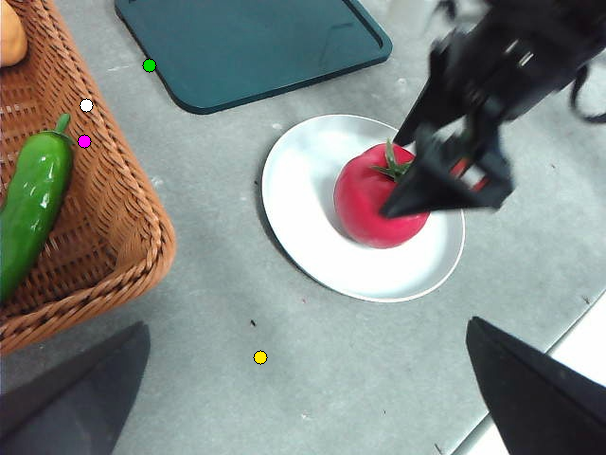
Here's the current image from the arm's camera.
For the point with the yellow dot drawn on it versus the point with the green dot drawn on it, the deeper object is the point with the green dot drawn on it.
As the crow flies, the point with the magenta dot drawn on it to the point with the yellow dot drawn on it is nineteen centimetres.
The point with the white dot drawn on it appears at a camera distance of twenty-nine centimetres.
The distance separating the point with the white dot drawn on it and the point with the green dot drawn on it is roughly thirteen centimetres.
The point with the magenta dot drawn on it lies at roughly twenty-nine centimetres from the camera.
